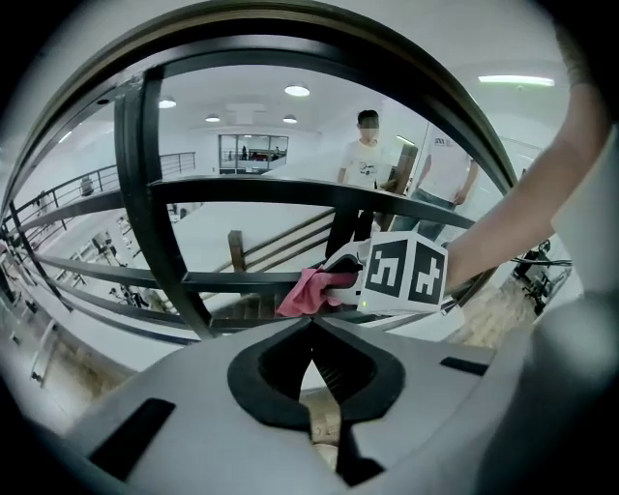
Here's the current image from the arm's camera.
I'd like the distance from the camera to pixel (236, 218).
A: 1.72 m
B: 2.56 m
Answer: A
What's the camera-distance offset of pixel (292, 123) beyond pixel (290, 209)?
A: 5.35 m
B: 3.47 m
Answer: B
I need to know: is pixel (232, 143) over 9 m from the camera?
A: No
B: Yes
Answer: A
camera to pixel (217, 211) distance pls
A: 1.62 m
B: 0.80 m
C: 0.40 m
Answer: A
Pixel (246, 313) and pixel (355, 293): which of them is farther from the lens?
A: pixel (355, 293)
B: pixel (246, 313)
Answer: B
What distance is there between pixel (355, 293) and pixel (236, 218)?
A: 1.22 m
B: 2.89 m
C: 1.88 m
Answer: C
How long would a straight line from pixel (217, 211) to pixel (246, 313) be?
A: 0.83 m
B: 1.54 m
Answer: B
